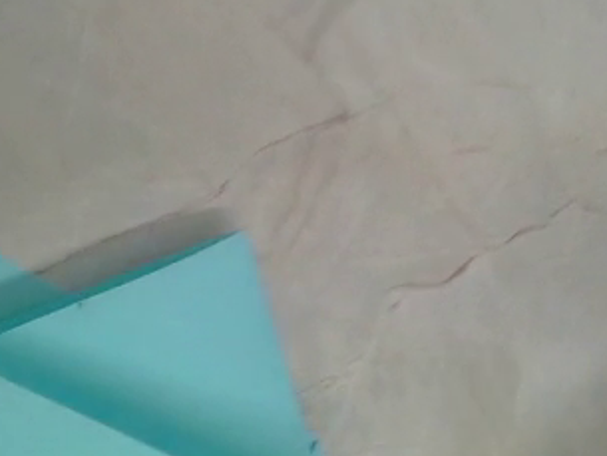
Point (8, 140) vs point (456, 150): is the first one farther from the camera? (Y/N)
N

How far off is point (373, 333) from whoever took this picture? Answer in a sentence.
The depth is 19.6 centimeters.

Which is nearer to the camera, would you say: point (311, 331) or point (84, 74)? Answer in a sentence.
The nearer one is point (84, 74).

